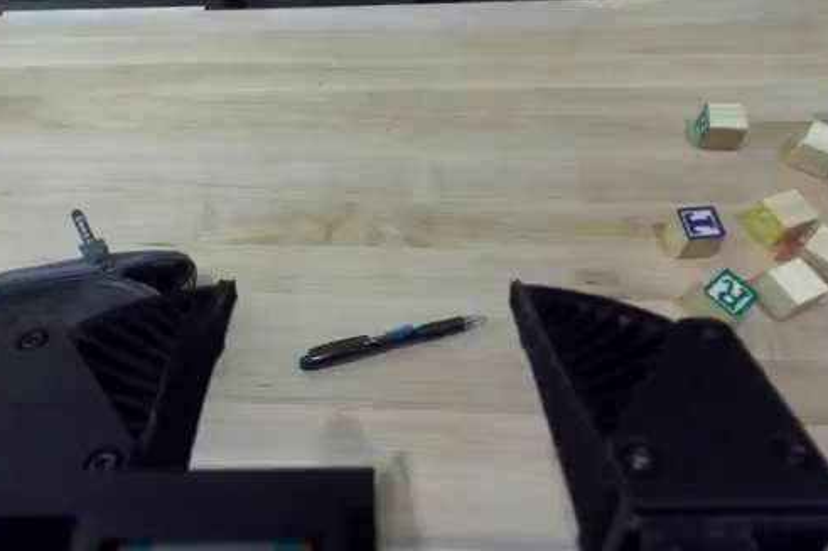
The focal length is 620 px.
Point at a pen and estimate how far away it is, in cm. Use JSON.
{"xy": [356, 347], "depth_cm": 46.7}
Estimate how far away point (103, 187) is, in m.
0.583
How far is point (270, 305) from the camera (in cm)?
50.0
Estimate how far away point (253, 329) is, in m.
0.490
